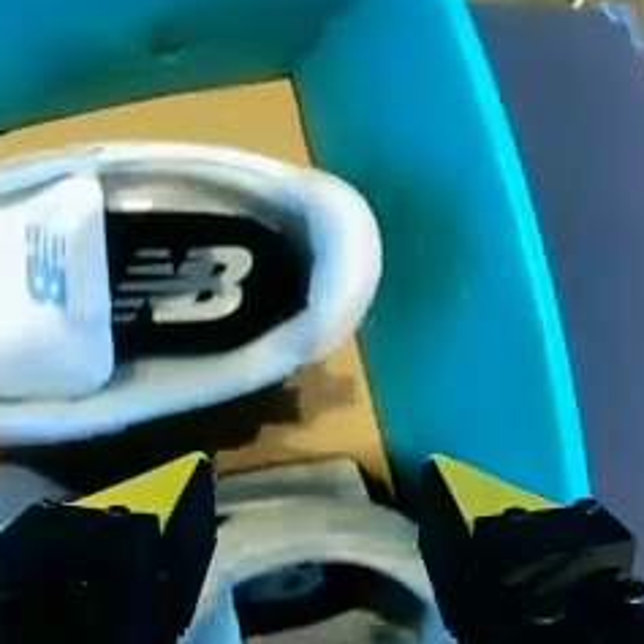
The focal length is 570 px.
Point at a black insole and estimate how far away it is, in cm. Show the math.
Position in the image: (202, 281)
Edges: (204, 212), (214, 353)
Apparent size = √((214 - 204)² + (353 - 212)²) = 141 px
Actual size ≈ 4.2 cm
Distance = focal length × actual size / apparent size = 570 × 4.2 / 141 = 17.0 cm
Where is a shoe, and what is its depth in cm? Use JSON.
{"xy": [85, 289], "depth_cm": 13.7}
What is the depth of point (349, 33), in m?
0.220
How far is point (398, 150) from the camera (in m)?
0.209
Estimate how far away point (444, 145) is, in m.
0.182
